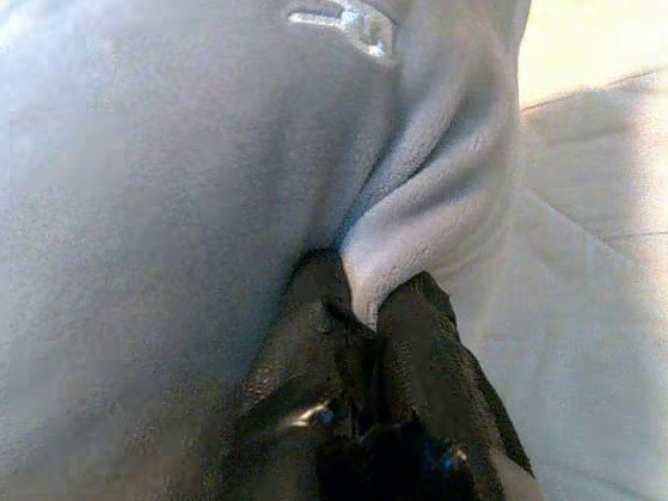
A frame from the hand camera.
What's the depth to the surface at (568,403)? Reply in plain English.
That's 8.1 inches.
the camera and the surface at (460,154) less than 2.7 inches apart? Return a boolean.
false
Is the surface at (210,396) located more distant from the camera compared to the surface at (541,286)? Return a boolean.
false
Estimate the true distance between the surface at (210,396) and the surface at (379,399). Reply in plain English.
Just about 1.1 inches.
